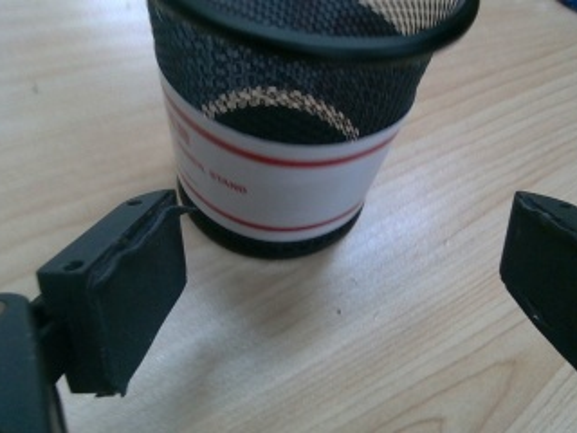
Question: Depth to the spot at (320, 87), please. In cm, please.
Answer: ~9.2 centimetres

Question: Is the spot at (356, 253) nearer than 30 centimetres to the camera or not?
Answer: yes

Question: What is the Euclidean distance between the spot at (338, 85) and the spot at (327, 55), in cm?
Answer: ~1.1 centimetres

